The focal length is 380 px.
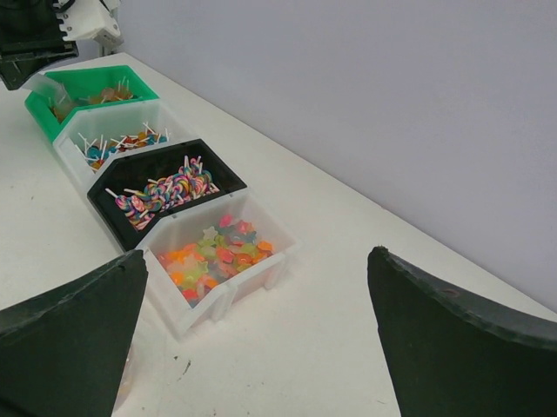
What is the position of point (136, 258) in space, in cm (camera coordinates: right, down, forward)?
(-5.3, 1.8, 13.6)

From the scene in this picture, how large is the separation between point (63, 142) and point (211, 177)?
22.6 cm

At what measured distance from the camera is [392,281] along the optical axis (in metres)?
0.123

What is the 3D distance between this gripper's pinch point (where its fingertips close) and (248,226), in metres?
0.383

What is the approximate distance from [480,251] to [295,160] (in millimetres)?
368

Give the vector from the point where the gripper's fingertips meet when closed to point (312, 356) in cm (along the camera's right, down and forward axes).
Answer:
(4.9, 16.1, 30.9)

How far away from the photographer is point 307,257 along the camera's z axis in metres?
0.573

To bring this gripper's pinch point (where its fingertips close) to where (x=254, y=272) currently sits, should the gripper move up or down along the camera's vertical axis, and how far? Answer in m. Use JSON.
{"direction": "down", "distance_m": 0.054}

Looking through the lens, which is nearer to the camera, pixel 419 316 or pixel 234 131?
pixel 419 316

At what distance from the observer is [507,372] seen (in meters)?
0.067

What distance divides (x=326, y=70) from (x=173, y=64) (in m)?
0.371

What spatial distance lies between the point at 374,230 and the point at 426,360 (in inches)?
22.75

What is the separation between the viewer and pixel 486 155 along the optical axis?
580 millimetres

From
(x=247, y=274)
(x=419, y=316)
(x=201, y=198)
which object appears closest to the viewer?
(x=419, y=316)

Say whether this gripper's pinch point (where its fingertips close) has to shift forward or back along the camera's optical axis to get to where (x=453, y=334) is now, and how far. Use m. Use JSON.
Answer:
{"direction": "back", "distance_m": 0.064}

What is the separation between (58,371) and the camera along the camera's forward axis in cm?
8.1

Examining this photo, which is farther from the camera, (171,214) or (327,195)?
(327,195)

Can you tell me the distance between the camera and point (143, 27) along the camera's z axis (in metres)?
0.820

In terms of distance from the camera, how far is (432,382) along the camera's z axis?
0.313ft

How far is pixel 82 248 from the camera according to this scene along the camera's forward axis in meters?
0.472

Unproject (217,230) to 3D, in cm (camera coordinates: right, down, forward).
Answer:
(-8.5, 3.1, 51.7)

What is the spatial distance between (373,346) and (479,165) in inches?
12.67

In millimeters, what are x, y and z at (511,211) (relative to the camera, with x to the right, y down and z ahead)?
(360, 5, 598)

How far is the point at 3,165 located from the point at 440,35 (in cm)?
65.7

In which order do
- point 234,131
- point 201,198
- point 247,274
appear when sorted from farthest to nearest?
point 234,131 → point 201,198 → point 247,274

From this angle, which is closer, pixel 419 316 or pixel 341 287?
pixel 419 316

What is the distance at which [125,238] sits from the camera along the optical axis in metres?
0.459
